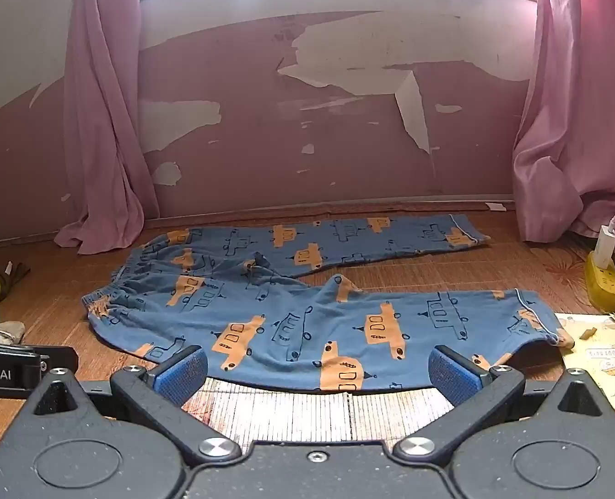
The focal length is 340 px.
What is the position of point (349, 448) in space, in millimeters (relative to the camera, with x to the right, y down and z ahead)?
(7, 36, 54)

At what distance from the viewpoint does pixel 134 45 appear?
0.62 m

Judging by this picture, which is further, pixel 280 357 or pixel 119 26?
pixel 119 26

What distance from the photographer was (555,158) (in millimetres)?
545

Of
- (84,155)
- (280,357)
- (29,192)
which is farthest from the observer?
(29,192)

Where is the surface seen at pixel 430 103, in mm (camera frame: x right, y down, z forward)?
(280, -338, 704)

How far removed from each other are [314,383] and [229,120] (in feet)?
2.07

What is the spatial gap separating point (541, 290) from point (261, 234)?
0.50 metres

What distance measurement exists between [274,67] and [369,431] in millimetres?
716

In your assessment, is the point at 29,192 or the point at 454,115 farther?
the point at 29,192

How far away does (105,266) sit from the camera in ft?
1.92

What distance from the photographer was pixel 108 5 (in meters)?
0.53

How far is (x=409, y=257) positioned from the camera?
539mm

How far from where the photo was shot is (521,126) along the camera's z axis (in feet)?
2.07

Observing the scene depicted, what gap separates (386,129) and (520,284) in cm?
45.8

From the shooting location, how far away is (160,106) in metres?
0.72

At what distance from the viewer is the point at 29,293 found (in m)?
0.51

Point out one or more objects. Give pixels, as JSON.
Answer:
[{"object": "open notebook", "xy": [612, 363]}]
